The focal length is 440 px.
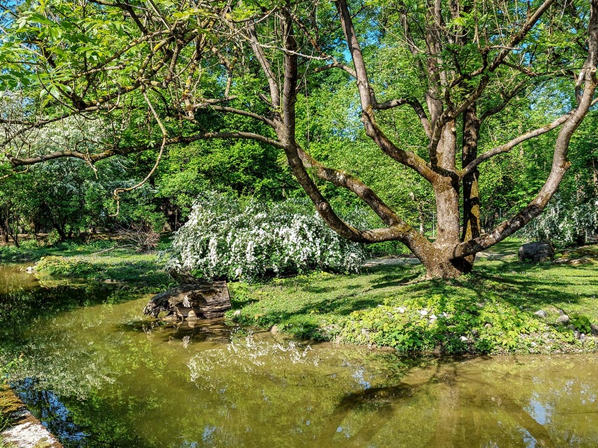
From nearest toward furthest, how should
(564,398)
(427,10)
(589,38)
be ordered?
(564,398)
(589,38)
(427,10)

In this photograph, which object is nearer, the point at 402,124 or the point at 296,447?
the point at 296,447

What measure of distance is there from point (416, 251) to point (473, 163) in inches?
91.8

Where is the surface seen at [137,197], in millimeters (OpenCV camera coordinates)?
(-8793, -1425, 25494)

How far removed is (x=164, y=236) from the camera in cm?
3138

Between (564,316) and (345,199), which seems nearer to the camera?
(564,316)

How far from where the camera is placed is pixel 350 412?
17.2 feet

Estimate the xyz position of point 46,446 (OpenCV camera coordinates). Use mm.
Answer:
(-1875, 1682, 3509)

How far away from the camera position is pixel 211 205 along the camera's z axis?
14.6m

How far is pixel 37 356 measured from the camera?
27.5ft

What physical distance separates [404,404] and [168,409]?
297cm

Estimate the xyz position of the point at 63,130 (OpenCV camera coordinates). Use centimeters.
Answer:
(-1085, -434, 2191)

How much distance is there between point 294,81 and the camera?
22.9 ft

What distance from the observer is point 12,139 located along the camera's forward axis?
6307 mm

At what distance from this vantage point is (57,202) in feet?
85.1

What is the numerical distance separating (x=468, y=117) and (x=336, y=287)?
5707 millimetres

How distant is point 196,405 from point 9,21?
549 centimetres

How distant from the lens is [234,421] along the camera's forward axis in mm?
5234

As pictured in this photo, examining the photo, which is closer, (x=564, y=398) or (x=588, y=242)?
(x=564, y=398)

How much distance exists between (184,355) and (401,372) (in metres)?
3.92

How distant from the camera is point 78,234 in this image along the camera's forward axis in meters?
32.1

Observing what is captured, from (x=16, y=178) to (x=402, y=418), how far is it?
22.4 feet

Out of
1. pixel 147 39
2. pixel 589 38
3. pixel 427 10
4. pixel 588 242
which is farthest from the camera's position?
pixel 588 242
